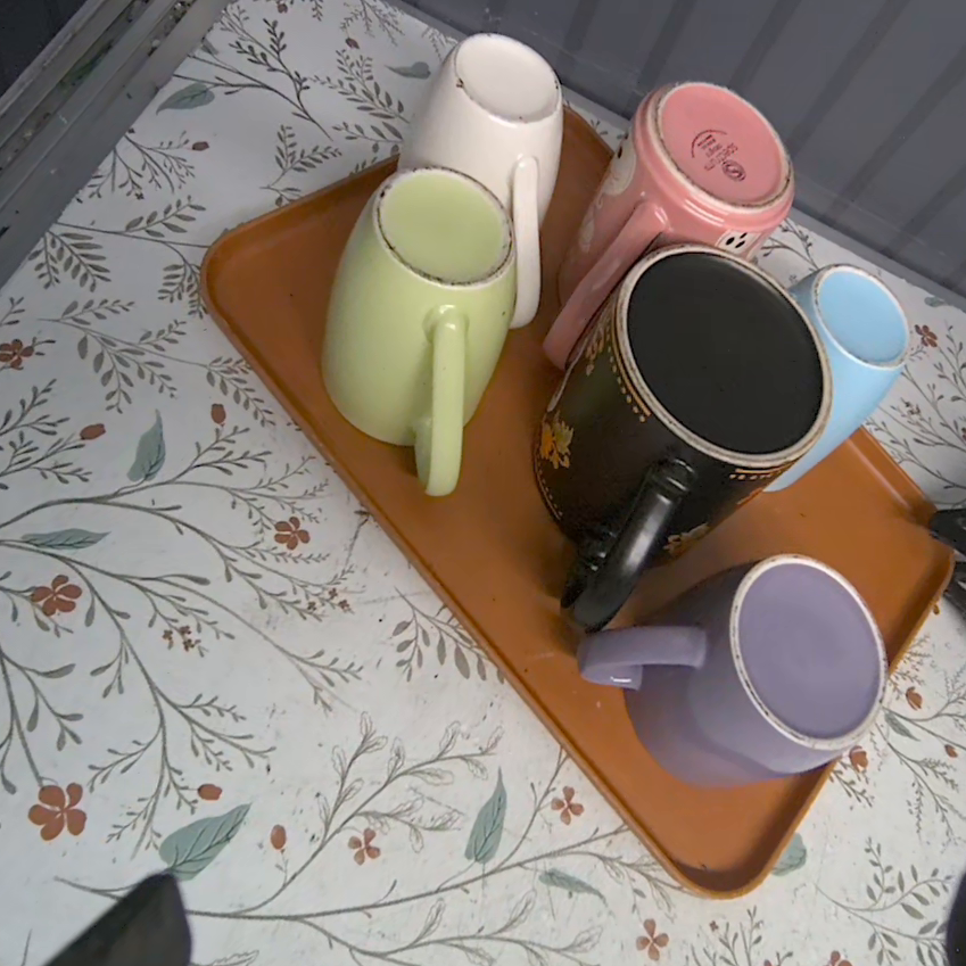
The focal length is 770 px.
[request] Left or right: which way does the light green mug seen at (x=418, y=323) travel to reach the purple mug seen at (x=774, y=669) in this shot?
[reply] right
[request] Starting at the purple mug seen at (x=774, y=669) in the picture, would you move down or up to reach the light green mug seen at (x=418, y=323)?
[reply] up
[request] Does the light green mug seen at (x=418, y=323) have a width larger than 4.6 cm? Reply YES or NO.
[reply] YES
